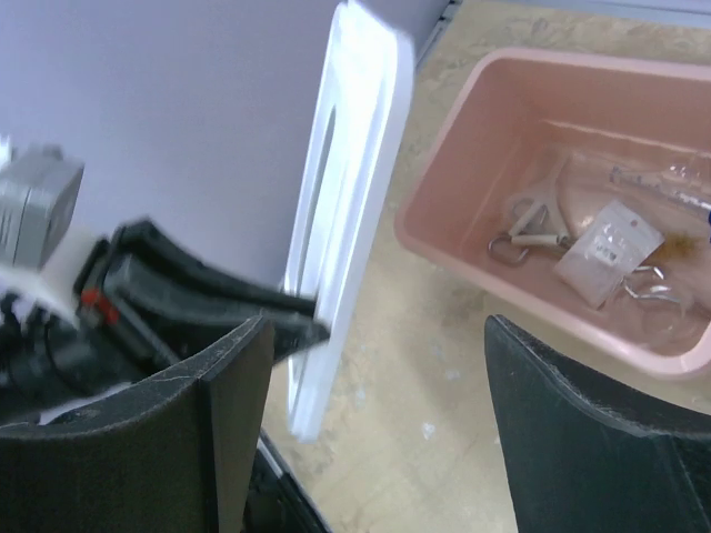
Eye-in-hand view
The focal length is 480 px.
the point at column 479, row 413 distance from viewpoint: 51.1 centimetres
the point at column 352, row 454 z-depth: 60.0 centimetres
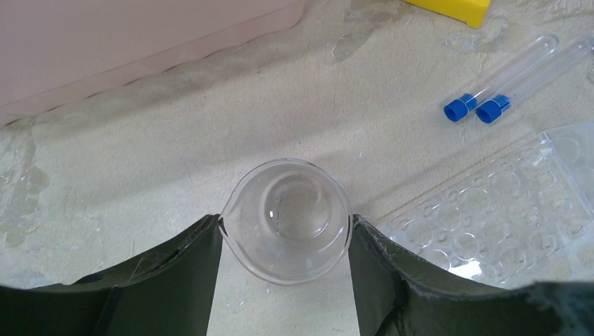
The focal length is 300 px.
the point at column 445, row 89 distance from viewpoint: 20.3 centimetres
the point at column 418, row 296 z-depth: 6.1 centimetres
